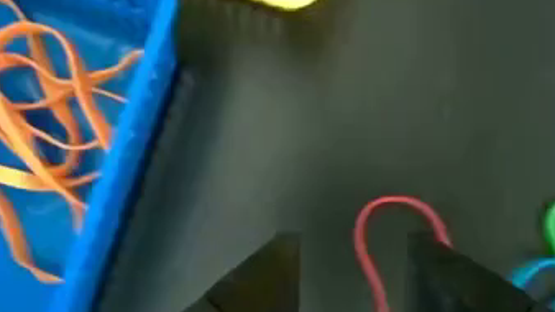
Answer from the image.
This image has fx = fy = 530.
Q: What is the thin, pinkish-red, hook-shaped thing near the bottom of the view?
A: It is a curved piece of a thin, cord-like strand.
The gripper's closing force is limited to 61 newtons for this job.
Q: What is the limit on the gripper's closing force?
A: 61 newtons
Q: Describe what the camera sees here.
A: A blue container holding a tangle of orange, lace-like strands sits at the left on a dark surface. A curved pinkish-red strand lies near the dark gripper fingers at the bottom. Small parts of yellow, green and light blue items show at the top and right edges.
Q: what depth is the blue basket at column 150, row 5 at
Round it.
A: ~17cm
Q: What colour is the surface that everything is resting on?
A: Dark grey
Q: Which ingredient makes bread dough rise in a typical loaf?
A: Yeast
Q: Estimate how far point column 417, row 109 lies from the blue basket at column 150, row 5 in the physical scene. Round it.
A: ~11cm
Q: Work out how far point column 270, row 168 is from the camera's viewpoint. Round it.
A: ~21cm
